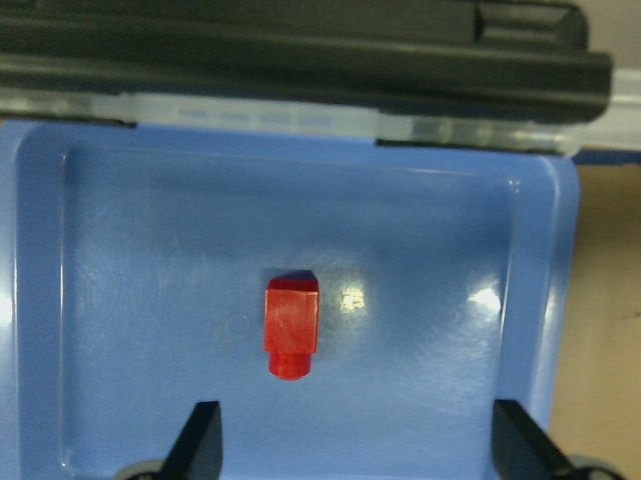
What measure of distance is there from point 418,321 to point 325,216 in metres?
0.091

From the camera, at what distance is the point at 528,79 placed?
115 millimetres

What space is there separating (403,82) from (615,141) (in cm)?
6.5

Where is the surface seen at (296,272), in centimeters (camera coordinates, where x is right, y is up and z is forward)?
(-1.8, -2.1, 29.4)

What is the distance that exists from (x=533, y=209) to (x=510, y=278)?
1.84 inches

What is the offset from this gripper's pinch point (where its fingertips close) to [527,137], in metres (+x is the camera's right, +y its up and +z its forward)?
(0.043, 0.086, -0.035)

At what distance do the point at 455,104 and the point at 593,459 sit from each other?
12.32 inches

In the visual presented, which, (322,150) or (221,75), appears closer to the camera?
(221,75)

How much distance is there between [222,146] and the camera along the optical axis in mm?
280

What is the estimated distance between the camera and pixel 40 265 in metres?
0.275

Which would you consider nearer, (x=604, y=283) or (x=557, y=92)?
(x=557, y=92)

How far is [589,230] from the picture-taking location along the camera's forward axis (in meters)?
0.300

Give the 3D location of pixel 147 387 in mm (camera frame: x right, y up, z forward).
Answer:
(-114, -95, 298)

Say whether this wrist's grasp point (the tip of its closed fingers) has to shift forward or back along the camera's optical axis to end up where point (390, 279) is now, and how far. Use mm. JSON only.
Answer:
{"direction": "forward", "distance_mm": 136}

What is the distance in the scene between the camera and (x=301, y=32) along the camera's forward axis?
11.4 centimetres

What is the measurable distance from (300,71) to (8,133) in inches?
8.55

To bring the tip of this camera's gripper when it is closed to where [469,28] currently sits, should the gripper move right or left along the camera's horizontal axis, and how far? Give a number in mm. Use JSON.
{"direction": "right", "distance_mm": 26}

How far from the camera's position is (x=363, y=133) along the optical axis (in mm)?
127

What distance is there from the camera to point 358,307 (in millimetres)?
298

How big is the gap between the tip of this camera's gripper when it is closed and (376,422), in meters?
0.161

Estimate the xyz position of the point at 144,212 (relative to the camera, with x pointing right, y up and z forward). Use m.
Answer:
(-0.111, 0.017, 0.285)

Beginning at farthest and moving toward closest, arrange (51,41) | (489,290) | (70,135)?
(489,290)
(70,135)
(51,41)

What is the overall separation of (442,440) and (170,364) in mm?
186

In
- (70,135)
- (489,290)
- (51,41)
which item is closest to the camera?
(51,41)

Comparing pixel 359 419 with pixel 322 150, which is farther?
pixel 359 419

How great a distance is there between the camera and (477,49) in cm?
11.5

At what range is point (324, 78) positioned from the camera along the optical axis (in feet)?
0.374
